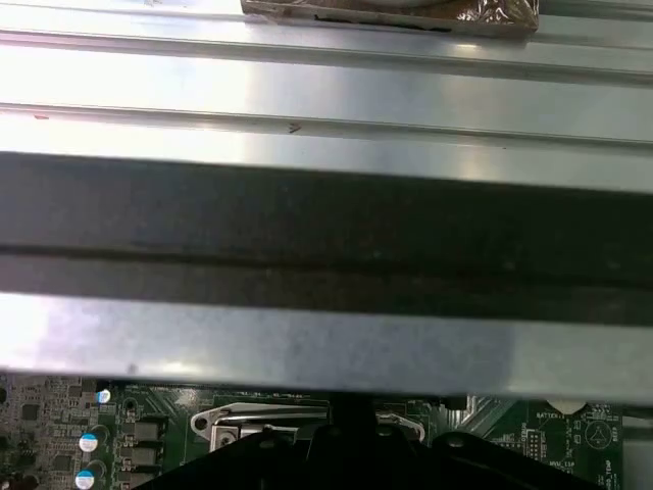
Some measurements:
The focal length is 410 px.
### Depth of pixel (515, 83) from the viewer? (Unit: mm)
220 millimeters

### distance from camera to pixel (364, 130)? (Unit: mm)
217 millimeters

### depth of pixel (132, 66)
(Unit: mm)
213 millimeters

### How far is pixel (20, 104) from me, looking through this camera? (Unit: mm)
209 millimeters

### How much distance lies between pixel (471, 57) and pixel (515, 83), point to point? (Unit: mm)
28 millimeters

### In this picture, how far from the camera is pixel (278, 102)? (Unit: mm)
215 millimeters

